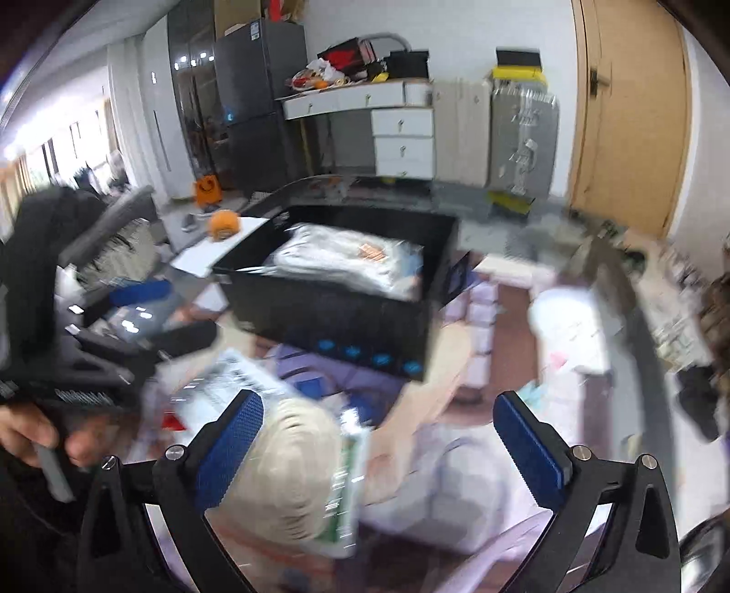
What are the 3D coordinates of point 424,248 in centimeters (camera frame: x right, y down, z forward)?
(3.8, -5.4, 22.0)

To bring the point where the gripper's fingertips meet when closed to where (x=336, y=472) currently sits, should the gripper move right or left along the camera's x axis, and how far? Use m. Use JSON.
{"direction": "left", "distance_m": 0.022}

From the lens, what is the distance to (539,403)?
0.516ft

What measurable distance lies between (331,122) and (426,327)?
205.8 cm

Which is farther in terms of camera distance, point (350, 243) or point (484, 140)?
point (484, 140)

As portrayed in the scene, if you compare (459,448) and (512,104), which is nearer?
(459,448)

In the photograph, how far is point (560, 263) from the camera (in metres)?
0.280

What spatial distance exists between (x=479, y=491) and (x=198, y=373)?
0.224m

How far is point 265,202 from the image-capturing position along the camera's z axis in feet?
1.714

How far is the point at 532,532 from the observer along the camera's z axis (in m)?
0.099

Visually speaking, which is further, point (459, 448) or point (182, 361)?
point (182, 361)

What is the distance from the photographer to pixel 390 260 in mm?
202

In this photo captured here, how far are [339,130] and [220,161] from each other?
1020mm

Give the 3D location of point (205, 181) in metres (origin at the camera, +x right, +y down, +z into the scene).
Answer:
(-1.444, -1.126, 1.821)

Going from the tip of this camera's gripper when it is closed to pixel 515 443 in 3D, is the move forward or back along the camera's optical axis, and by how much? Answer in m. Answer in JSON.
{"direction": "back", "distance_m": 0.045}

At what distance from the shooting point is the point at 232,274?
17.3cm

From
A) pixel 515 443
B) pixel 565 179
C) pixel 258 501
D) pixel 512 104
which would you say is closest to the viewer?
pixel 515 443

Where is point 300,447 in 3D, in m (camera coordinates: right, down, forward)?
(-0.040, 0.068, 0.130)

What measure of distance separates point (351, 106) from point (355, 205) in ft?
4.639

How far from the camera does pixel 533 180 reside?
111.4cm

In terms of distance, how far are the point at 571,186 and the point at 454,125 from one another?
916mm

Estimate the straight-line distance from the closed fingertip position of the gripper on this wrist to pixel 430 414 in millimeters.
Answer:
53

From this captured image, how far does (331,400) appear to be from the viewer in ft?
0.578

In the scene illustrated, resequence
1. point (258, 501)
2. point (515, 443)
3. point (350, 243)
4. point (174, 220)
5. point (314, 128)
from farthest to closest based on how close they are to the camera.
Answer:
point (174, 220)
point (314, 128)
point (350, 243)
point (258, 501)
point (515, 443)

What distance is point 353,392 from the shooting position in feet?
0.590

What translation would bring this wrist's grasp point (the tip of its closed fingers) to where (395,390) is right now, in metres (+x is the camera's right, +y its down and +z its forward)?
(0.010, 0.012, 0.049)

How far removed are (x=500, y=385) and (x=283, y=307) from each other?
154 mm
